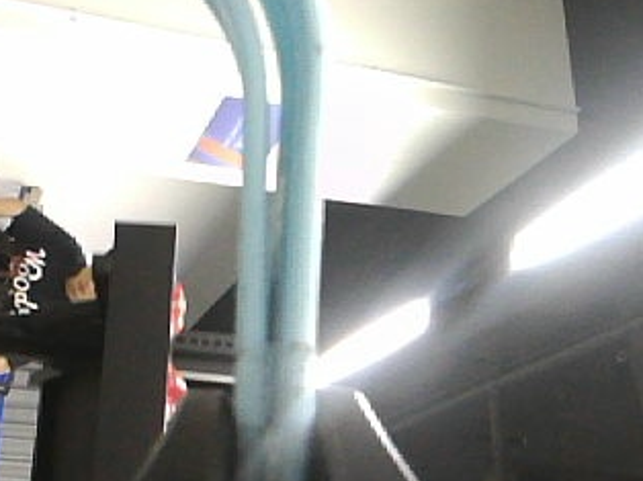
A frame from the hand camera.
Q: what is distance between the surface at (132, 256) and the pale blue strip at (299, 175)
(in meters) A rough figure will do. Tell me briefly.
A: I get 1.6 m.
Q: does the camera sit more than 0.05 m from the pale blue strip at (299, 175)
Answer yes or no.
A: yes
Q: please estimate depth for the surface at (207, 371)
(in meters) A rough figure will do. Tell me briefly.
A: Looks like 2.0 m.
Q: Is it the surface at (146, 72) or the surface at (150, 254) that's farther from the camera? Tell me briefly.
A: Looks like the surface at (146, 72).
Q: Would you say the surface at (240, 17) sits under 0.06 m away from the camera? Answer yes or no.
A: no
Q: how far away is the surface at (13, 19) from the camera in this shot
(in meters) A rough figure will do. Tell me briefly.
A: That's 3.2 m.
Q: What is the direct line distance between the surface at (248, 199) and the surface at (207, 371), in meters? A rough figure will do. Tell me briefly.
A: Straight line: 1.9 m.
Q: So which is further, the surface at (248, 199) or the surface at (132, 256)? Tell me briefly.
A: Looks like the surface at (132, 256).
